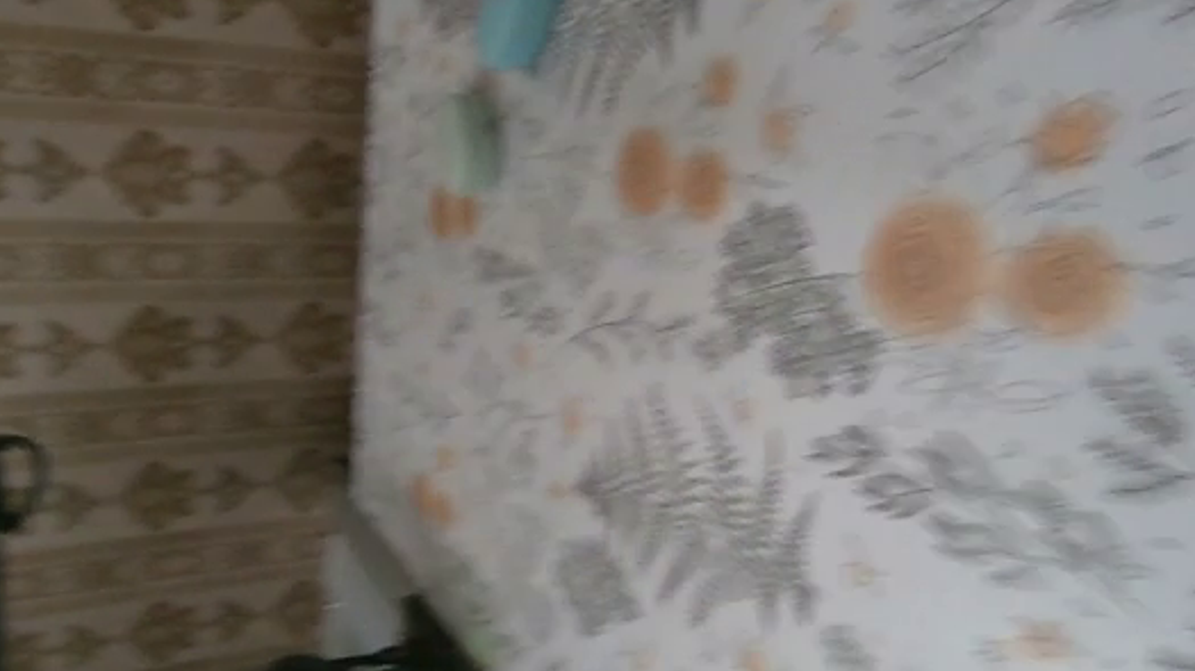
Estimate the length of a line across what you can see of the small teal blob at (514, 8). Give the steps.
True span ≈ 3.8 cm
Opposite edges: (484, 3), (556, 17)
Apparent span = sqrt((556 - 484)^2 + (17 - 3)^2) = 73 px
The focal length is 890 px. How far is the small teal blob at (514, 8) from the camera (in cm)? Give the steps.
Distance from the camera = focal length * true span / apparent span = 890 * 3.8 / 73 = 46.3 cm
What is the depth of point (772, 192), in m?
0.321
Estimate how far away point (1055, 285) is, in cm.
23.4
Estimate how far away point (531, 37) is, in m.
0.442
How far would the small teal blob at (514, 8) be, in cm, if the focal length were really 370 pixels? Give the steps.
Distance from the camera = focal length * true span / apparent span = 370 * 3.8 / 73 = 19.3 cm
